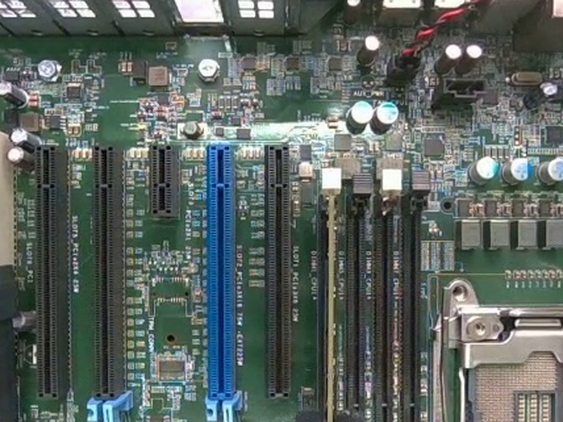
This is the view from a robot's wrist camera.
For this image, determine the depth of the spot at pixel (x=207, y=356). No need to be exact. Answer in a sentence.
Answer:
The spot at pixel (x=207, y=356) is at a depth of 7 in.
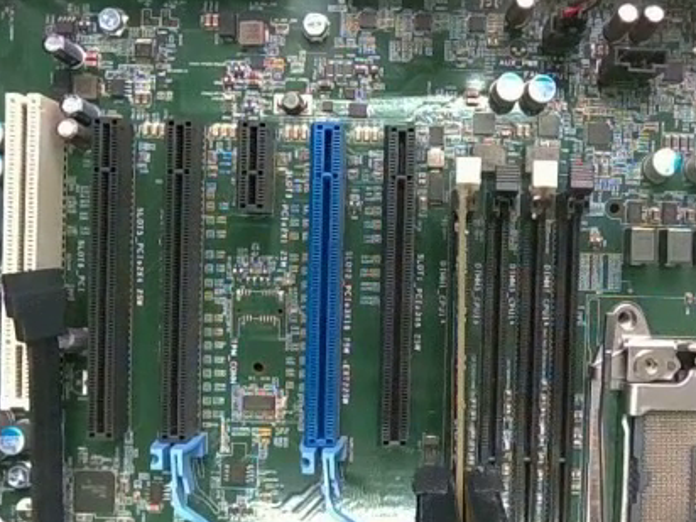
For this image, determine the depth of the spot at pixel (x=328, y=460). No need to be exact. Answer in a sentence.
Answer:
The spot at pixel (x=328, y=460) is at a depth of 7 in.
